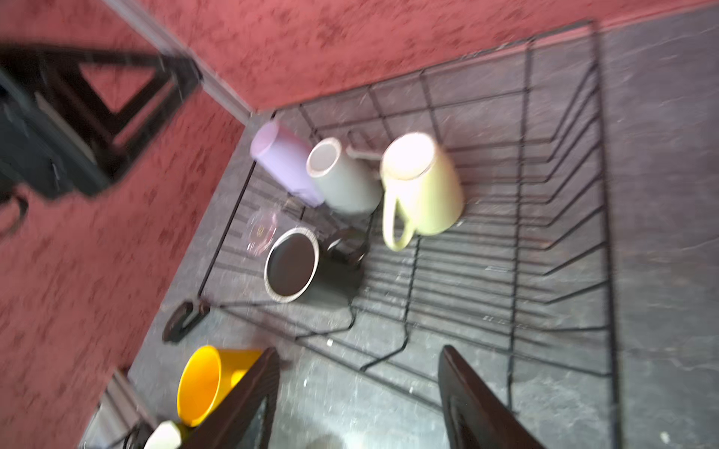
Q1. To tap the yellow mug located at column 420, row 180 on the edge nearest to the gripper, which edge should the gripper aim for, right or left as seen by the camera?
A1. Left

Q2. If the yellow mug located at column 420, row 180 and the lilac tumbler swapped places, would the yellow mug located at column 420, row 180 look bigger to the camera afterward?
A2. No

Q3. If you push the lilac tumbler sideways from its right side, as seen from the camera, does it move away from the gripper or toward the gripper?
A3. Away from the gripper

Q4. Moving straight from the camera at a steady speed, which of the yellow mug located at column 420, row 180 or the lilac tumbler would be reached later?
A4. The lilac tumbler

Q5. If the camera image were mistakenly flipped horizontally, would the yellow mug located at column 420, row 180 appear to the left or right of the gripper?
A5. Left

